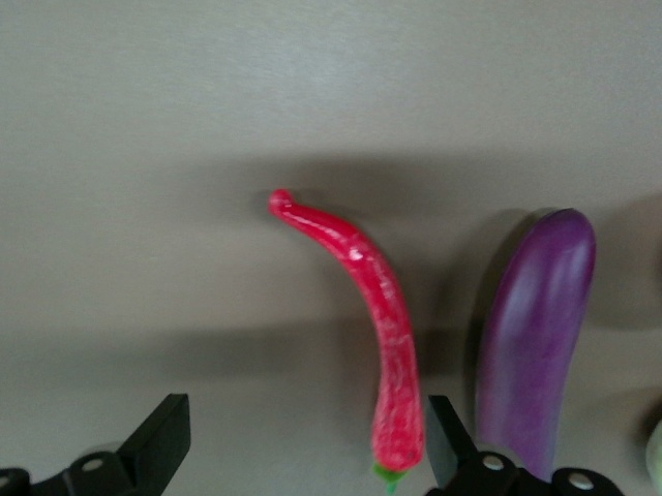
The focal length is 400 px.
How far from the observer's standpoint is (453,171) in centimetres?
18.6

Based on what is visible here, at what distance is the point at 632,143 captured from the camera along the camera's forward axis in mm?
183

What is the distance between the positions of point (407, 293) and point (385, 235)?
34mm

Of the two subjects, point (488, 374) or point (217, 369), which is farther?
point (217, 369)

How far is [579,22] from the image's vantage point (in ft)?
0.547

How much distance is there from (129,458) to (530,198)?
191 millimetres

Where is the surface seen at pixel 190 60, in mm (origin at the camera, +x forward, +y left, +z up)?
(171, 61, 82)

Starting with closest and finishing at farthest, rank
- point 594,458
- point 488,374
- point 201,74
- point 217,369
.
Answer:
point 201,74, point 488,374, point 217,369, point 594,458

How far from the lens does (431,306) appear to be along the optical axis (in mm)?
209

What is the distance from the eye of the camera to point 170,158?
18.4 cm

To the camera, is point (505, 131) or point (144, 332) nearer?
point (505, 131)

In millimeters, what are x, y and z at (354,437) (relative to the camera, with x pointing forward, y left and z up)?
(235, -12, -109)

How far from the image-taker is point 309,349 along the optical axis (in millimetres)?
216

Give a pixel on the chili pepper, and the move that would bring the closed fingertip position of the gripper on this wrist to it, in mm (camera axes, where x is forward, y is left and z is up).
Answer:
(391, 320), offset (25, -37, 30)

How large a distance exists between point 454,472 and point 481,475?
0.016m

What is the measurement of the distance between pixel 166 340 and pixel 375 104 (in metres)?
0.160

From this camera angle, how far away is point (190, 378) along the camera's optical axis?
220 millimetres

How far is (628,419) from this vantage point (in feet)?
0.760
